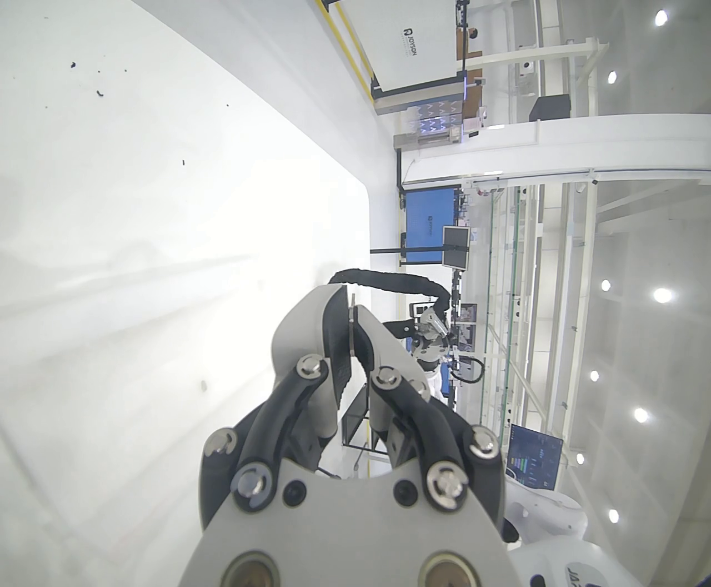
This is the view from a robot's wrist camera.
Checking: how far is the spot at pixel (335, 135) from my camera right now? 2.284 meters.
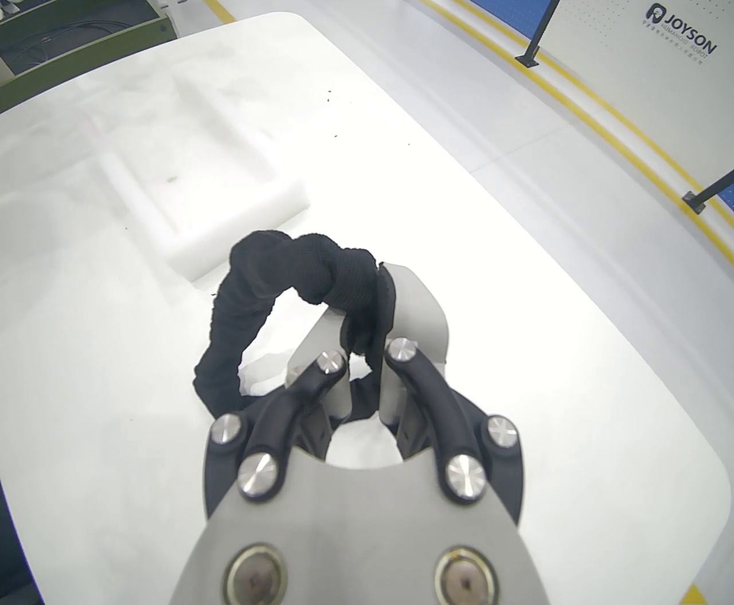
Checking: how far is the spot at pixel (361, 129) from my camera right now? 0.379 meters.
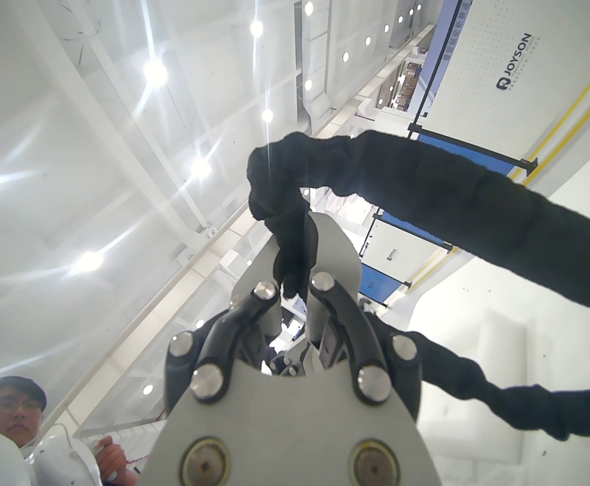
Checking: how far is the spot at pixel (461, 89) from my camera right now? 1.755 meters.
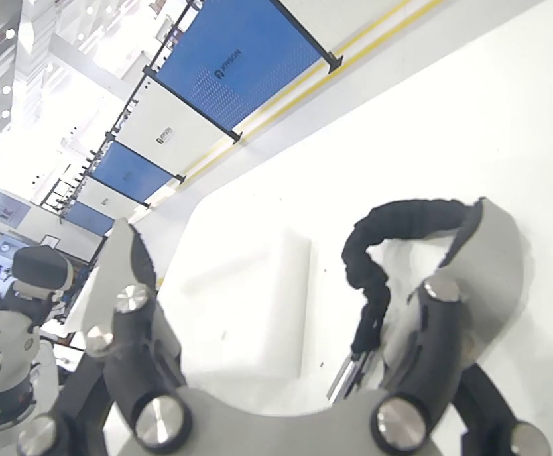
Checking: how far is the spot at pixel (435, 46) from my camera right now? 1.631 meters.
